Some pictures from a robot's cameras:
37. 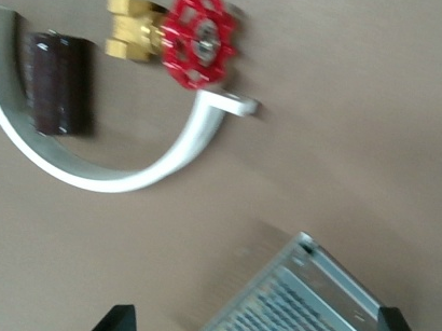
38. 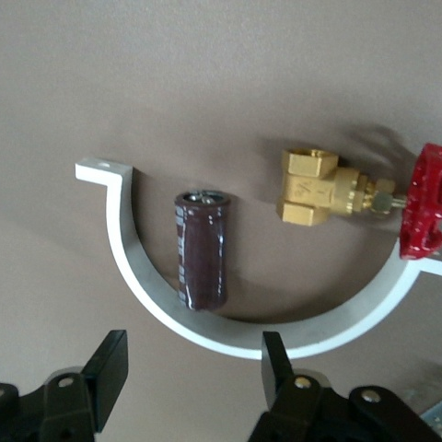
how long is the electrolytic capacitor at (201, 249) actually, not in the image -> 2.6 inches
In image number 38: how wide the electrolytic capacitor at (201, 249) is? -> 1.0 inches
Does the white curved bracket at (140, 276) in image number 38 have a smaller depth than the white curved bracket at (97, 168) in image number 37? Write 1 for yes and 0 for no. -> 1
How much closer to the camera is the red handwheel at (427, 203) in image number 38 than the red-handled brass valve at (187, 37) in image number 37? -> 2.7 inches
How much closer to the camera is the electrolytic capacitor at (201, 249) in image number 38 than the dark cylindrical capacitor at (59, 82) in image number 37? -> 2.7 inches
